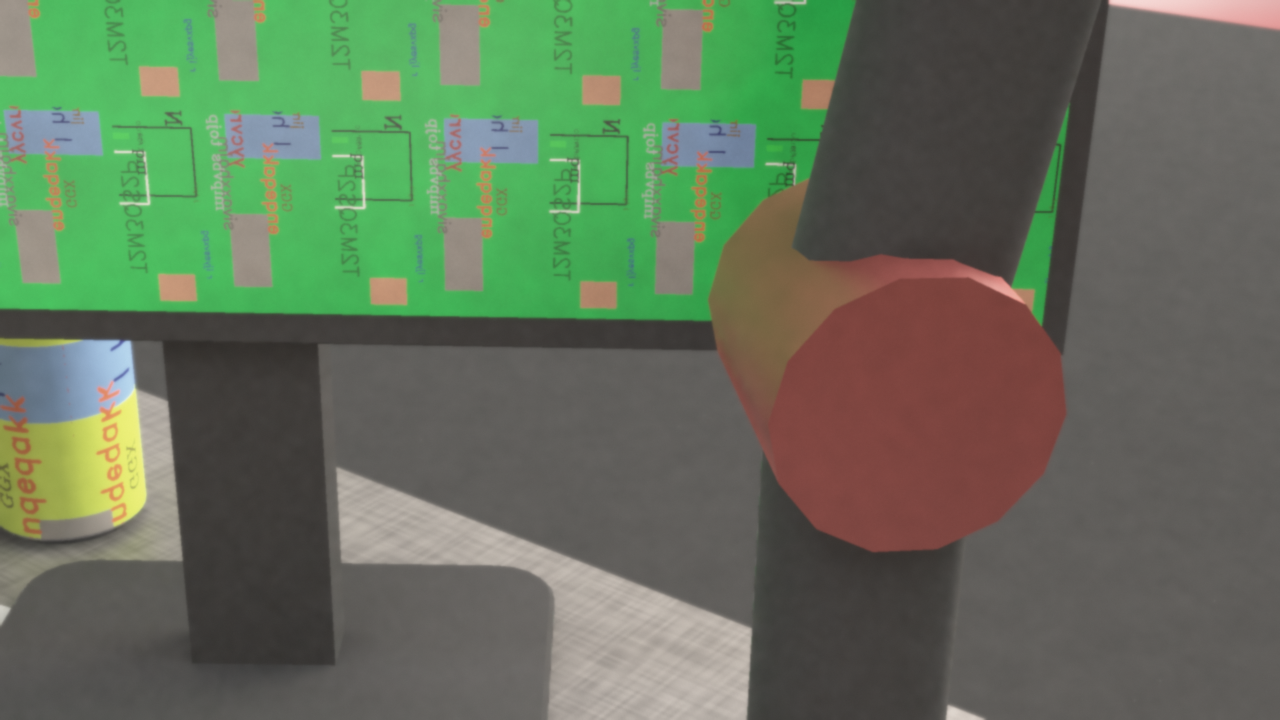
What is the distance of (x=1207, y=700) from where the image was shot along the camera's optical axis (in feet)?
5.841

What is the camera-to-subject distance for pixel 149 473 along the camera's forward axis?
0.839 m

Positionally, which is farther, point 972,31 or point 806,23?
point 806,23

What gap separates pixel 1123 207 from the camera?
3.238m

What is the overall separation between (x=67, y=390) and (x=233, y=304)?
17.7cm

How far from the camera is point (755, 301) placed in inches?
18.59

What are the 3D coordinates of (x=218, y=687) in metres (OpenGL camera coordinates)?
(-0.159, -0.123, -0.659)

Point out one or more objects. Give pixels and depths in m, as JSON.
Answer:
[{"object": "can", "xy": [68, 439], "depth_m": 0.753}]

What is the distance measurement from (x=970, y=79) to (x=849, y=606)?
15.0 centimetres

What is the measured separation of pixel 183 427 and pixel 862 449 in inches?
11.36

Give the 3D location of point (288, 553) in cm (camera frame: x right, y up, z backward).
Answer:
(-13.1, -7.2, -65.5)

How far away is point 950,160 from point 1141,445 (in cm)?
198.0

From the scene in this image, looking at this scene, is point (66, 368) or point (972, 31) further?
point (66, 368)

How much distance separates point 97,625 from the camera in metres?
0.697

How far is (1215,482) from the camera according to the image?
2.226m

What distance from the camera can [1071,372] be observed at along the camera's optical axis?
2.535m

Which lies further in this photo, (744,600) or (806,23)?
(744,600)

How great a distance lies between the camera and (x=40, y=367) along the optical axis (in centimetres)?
73.7
